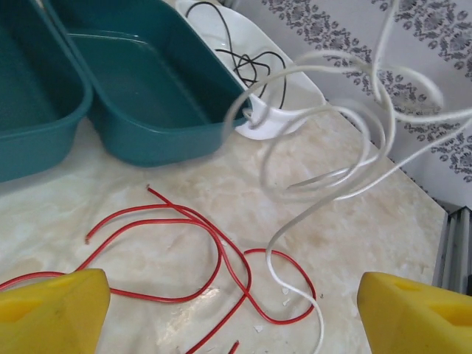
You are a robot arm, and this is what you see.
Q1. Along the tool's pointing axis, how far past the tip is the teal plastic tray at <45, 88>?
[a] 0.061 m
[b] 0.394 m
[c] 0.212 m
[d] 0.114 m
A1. [c] 0.212 m

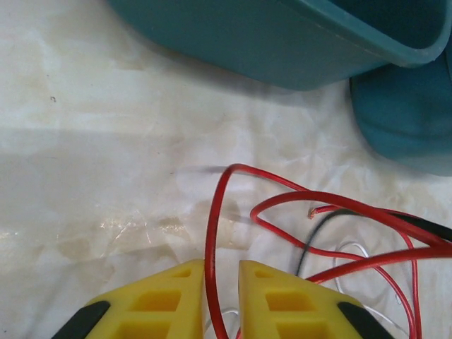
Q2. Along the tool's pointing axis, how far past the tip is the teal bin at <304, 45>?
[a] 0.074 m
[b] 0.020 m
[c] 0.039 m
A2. [c] 0.039 m

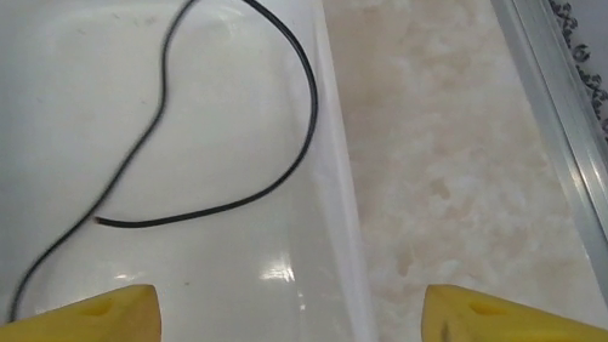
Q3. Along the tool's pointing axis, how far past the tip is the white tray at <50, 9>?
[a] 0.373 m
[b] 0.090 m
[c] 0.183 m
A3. [c] 0.183 m

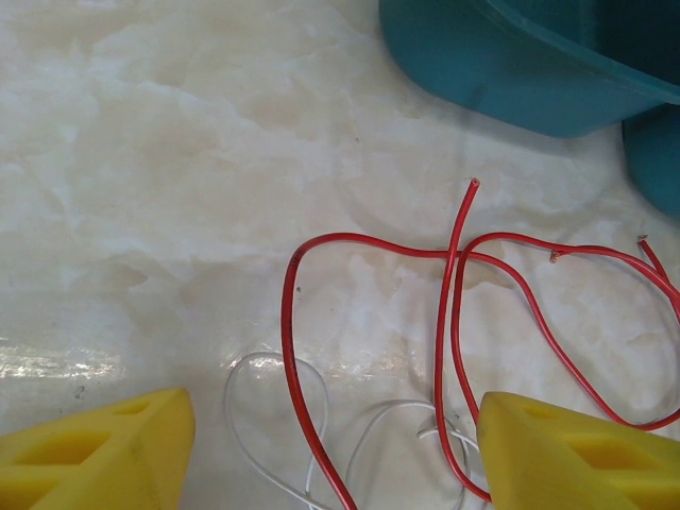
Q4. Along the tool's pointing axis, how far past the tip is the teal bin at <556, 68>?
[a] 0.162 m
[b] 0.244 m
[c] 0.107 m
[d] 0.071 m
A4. [c] 0.107 m

